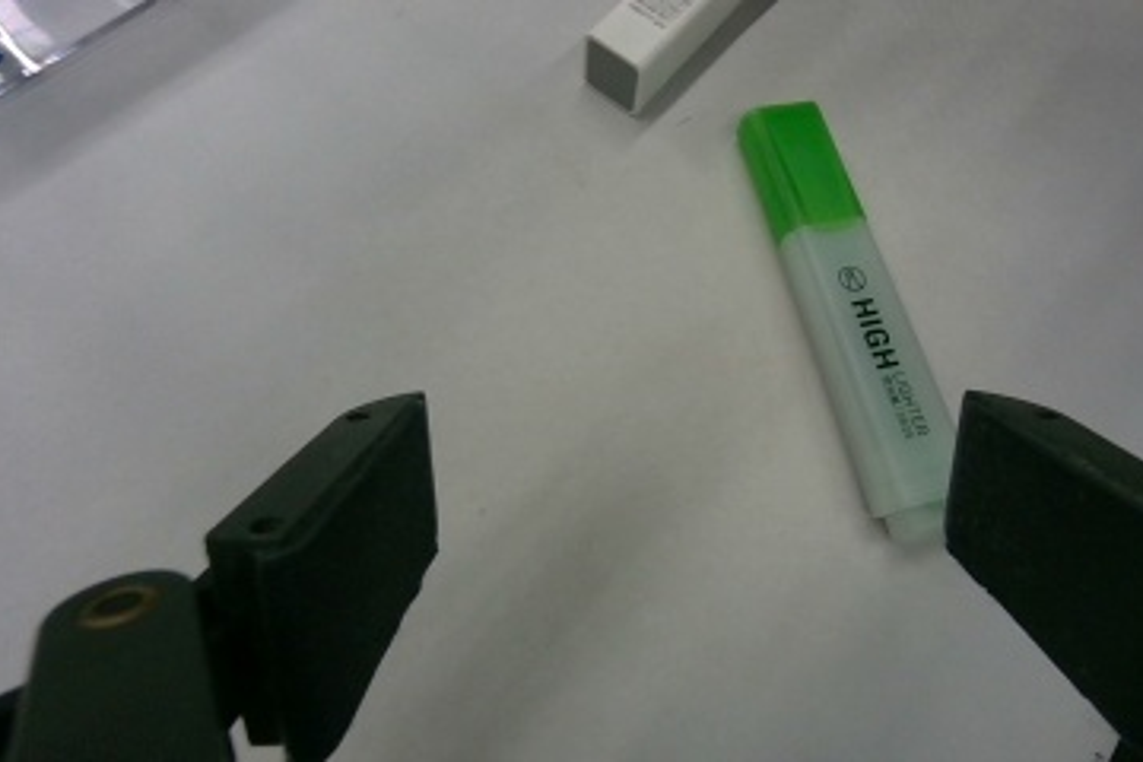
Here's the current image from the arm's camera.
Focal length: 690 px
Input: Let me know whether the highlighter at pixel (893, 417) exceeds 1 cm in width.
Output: yes
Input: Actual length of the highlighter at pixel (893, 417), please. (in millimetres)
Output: roughly 118 mm
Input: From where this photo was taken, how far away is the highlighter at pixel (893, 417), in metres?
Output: roughly 0.161 m
